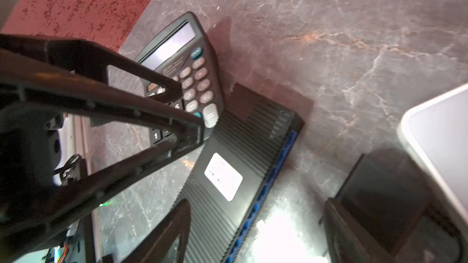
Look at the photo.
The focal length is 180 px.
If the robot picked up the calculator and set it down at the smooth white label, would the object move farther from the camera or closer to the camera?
closer
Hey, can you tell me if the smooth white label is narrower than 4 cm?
yes
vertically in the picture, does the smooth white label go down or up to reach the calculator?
up
